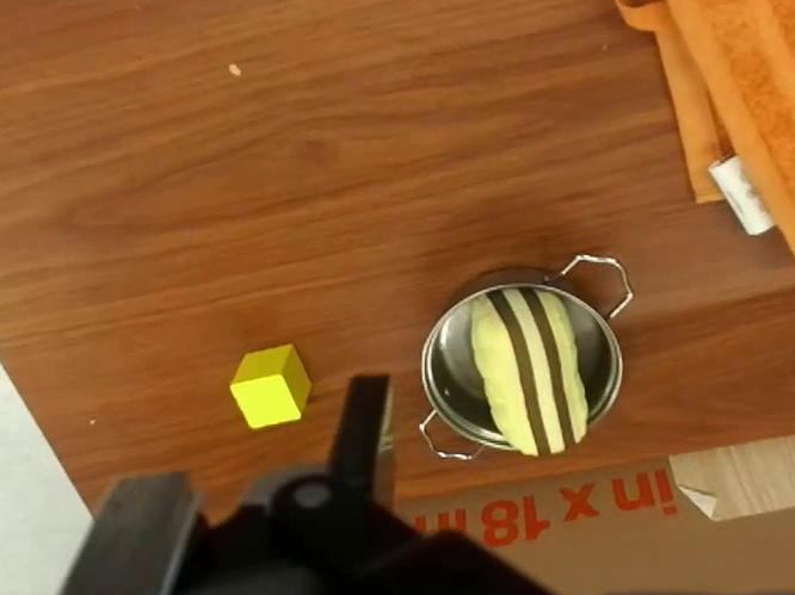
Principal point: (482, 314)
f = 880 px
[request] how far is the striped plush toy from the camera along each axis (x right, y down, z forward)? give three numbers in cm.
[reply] (2.2, 2.8, 40.7)
